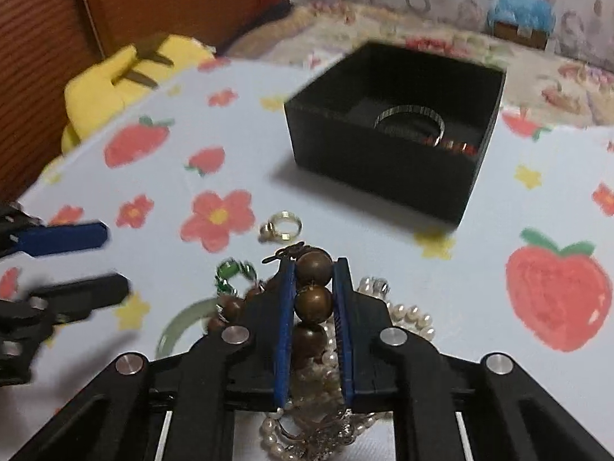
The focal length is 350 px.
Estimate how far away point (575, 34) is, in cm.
138.3
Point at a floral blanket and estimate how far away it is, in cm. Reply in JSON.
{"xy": [553, 90], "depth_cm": 85.2}
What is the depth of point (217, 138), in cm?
30.3
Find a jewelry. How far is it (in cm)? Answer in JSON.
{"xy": [270, 232], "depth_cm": 21.6}
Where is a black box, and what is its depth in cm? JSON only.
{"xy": [332, 116], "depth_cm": 20.5}
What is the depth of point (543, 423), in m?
0.045
